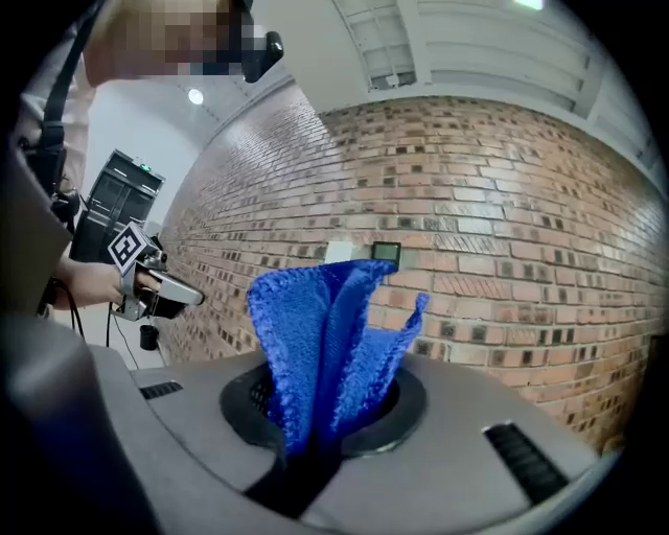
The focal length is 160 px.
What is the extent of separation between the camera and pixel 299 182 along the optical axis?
2.424 ft

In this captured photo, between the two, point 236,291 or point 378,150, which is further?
point 236,291

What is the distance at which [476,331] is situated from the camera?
0.319m

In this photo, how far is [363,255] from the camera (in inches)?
20.06

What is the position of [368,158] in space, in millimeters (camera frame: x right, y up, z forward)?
(149, 464, 609)

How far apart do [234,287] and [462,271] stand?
0.960 m

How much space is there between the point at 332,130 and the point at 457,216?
32.86 inches

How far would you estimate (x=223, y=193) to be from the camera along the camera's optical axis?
1.144 m

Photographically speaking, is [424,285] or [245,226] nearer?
[424,285]

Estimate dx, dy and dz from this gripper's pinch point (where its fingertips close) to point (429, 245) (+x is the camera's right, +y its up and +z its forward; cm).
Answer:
(29.2, 11.0, 32.6)

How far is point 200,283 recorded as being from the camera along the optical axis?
3.039 feet

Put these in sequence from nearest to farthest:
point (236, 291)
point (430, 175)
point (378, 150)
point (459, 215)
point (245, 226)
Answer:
point (459, 215) < point (430, 175) < point (378, 150) < point (236, 291) < point (245, 226)

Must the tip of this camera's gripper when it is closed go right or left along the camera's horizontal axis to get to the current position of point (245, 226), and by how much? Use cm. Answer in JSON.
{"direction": "left", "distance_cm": 51.5}

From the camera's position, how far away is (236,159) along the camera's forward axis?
1.281 m

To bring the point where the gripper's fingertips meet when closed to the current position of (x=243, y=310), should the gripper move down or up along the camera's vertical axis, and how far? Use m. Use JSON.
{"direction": "down", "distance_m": 0.170}

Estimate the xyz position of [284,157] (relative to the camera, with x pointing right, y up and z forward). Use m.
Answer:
(-0.319, 0.687, 0.878)

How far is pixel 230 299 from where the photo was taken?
73.3 centimetres

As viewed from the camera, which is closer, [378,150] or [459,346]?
[459,346]

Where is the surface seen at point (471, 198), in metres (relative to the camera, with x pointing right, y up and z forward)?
(0.455, 0.219, 0.402)

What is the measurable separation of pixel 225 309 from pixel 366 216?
836mm

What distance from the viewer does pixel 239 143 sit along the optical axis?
4.742 feet

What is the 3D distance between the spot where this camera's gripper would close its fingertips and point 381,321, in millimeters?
376

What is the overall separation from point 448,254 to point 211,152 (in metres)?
3.825

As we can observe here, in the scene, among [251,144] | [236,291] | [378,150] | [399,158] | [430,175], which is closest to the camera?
[430,175]

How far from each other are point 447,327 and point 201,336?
1.282 m

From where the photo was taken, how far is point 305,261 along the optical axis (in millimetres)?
597

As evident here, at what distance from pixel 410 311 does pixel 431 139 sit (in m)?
0.710
